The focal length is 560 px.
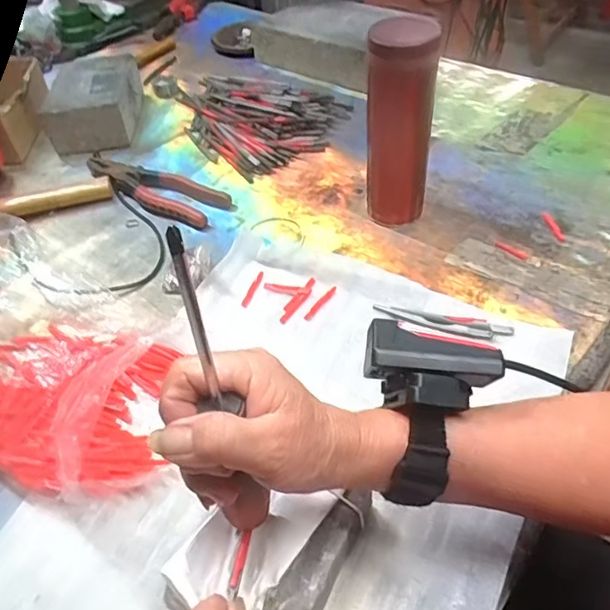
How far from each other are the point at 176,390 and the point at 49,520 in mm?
206

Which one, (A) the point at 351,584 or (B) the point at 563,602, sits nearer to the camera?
(A) the point at 351,584

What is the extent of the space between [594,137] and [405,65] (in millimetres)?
330

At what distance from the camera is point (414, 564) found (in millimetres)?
347

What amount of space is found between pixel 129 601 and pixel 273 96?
0.591 metres

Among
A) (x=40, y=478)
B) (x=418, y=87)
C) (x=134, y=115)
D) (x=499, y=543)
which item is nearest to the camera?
(x=499, y=543)

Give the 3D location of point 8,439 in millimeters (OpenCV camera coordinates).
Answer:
(-223, 101, 419)

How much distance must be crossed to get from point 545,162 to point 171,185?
1.405 ft

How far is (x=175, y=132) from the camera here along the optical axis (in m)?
0.743

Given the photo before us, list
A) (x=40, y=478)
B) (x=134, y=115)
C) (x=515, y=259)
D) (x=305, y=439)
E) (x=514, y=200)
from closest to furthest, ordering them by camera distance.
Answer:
(x=305, y=439)
(x=40, y=478)
(x=515, y=259)
(x=514, y=200)
(x=134, y=115)

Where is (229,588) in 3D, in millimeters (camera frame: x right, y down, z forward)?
(-41, 157, 308)

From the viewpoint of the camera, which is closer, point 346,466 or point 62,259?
point 346,466

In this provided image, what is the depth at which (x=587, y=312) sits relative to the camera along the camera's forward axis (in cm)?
47.9

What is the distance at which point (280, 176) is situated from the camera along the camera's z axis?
0.656 metres

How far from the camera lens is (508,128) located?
68.9 centimetres

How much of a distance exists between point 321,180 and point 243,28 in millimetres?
479

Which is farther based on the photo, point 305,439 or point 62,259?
point 62,259

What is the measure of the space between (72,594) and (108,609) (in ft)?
0.086

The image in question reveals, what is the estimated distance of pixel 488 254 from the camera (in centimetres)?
53.7

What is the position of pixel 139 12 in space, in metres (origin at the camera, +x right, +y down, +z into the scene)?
(-0.300, -0.530, 1.011)

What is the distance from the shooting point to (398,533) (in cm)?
36.3

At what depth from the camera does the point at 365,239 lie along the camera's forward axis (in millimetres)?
562

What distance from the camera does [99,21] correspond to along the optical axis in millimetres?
1006
